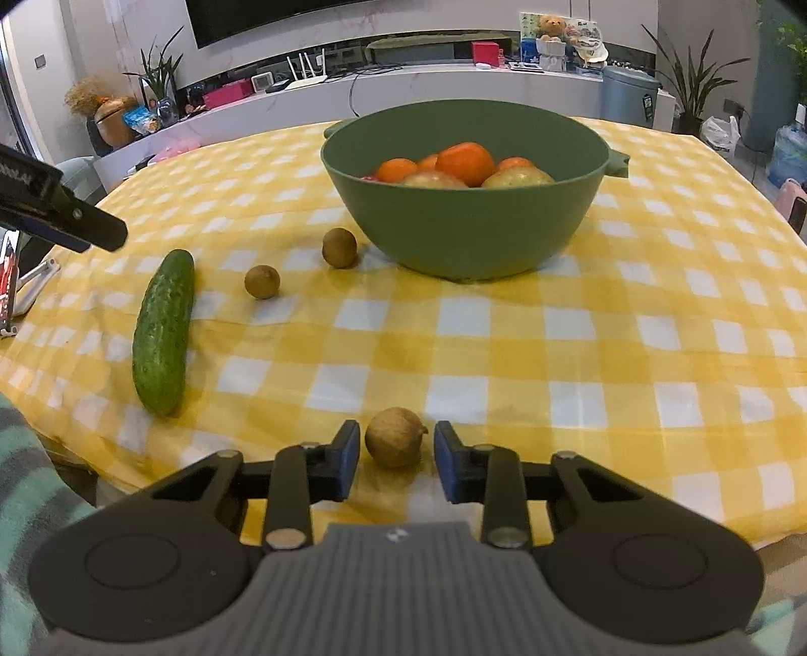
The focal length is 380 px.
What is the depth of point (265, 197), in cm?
37.8
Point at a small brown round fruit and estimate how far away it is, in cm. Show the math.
Position in the image: (395, 436)
Endpoints: (385, 469), (403, 408)
Size in the image = √((403 − 385)² + (469 − 408)²) = 64 px
Physical size ≈ 2.9 cm
Distance = focal length × physical size / size in the image = 380 × 2.9 / 64 = 17.2 cm
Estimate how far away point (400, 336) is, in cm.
22.0
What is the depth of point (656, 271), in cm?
23.2
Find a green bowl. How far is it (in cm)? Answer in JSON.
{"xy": [464, 242], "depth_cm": 19.9}
